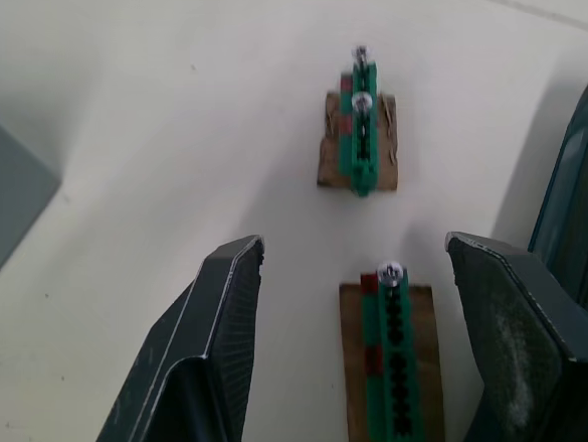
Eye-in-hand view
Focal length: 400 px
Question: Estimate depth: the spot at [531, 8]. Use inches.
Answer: 6.8 inches.

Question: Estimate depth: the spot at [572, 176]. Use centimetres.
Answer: 11.4 centimetres.

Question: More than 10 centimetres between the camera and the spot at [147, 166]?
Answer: Yes.

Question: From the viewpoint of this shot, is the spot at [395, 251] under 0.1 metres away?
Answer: No.

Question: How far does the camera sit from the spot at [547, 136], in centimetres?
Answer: 14.4 centimetres.

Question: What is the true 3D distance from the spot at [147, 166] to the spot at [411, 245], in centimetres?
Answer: 9.8 centimetres.

